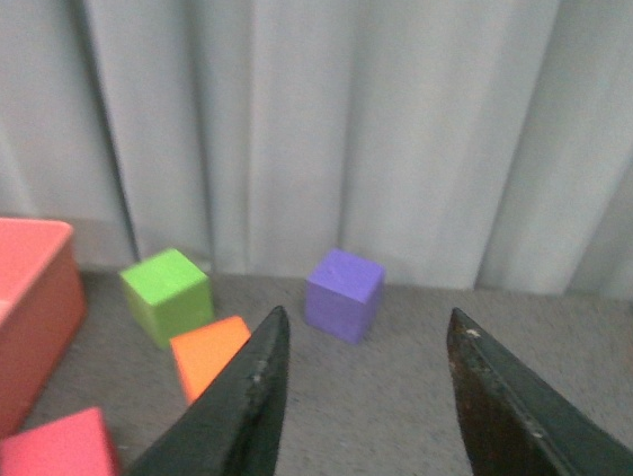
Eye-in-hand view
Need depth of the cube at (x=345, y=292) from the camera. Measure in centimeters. 42.4 centimeters
